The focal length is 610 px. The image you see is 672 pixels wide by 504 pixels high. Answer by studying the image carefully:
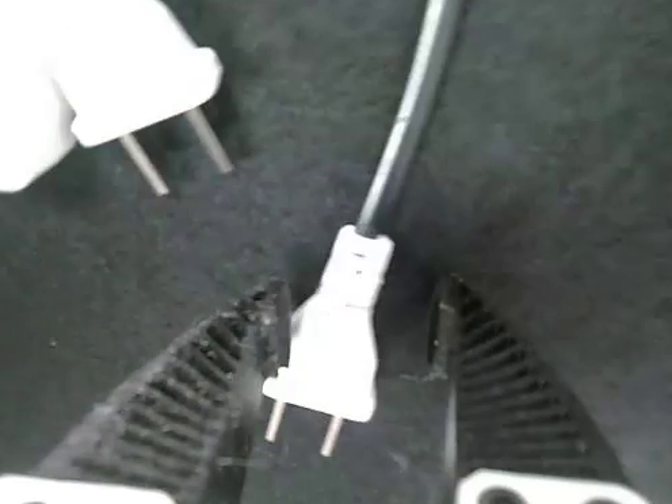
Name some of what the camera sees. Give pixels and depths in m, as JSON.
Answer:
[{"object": "small white two-prong plug", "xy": [333, 343], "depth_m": 0.120}]

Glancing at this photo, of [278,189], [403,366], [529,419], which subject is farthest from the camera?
[403,366]

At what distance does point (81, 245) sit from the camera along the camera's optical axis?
128 mm

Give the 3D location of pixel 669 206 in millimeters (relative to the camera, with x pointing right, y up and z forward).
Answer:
(63, 9, 116)

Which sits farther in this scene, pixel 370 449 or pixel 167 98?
pixel 370 449

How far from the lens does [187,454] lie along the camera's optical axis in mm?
88

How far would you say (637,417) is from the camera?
143 millimetres

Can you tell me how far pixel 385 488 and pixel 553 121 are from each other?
101 mm

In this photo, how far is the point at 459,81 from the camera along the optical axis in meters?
0.107

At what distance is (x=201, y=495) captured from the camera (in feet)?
0.273

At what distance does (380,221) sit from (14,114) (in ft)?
0.216

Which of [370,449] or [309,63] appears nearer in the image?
[309,63]

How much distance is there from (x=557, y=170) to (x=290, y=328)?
0.193ft

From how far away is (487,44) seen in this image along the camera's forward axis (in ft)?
0.338

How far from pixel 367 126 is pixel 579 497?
0.221ft

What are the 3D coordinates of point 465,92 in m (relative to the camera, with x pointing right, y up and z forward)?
(0.023, 0.028, 0.108)

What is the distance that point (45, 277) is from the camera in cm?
13.2

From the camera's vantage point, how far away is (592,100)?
107 millimetres
